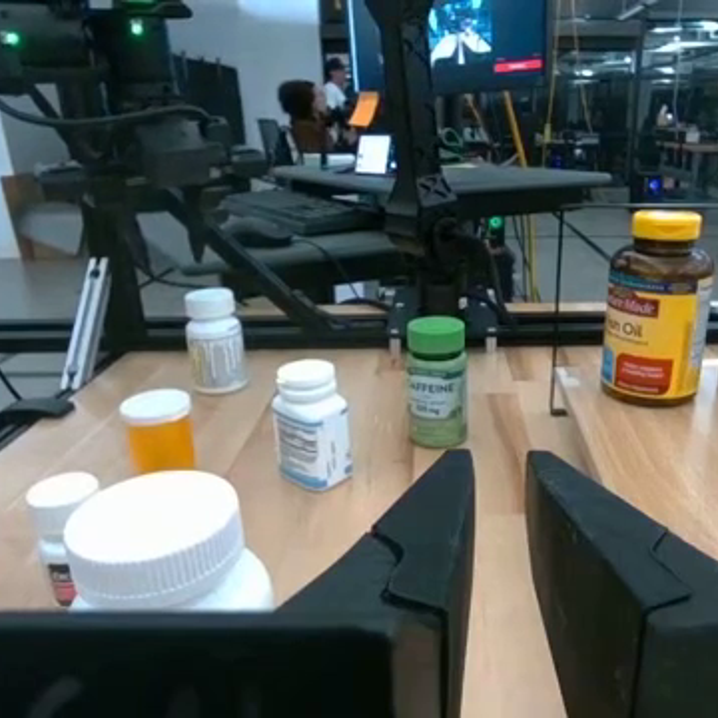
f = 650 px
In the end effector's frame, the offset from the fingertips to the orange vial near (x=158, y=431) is 20.0 cm to the left, 13.8 cm down and 28.7 cm forward.
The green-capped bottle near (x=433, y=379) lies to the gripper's left.
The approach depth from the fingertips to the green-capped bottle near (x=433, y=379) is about 36.3 cm.
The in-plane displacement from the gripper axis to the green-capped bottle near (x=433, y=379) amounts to 1.9 cm to the left and 13.1 cm down.
